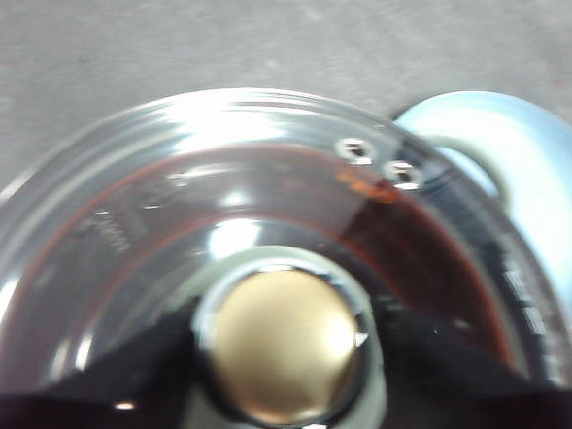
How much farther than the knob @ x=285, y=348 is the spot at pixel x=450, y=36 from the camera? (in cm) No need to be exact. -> about 33 cm
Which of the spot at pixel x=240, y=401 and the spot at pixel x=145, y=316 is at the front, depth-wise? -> the spot at pixel x=240, y=401
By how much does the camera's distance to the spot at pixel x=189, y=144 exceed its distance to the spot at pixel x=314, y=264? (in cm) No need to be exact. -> about 8 cm
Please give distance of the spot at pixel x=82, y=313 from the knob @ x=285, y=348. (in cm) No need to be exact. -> about 14 cm
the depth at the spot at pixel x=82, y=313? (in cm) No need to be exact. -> about 21 cm
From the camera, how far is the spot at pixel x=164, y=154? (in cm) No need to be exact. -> about 20 cm
